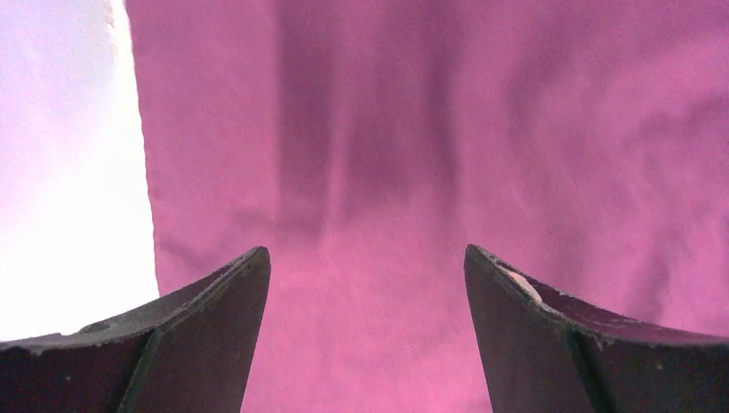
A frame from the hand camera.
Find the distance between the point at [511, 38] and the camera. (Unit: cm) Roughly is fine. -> 15cm, roughly.
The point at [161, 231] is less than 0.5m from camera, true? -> Yes
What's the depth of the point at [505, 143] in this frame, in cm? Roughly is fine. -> It's 16cm away.
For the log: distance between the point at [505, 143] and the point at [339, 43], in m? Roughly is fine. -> Just about 0.08m.
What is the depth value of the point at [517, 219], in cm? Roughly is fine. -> Approximately 18cm.
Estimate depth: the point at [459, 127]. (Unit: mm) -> I'd estimate 162mm.
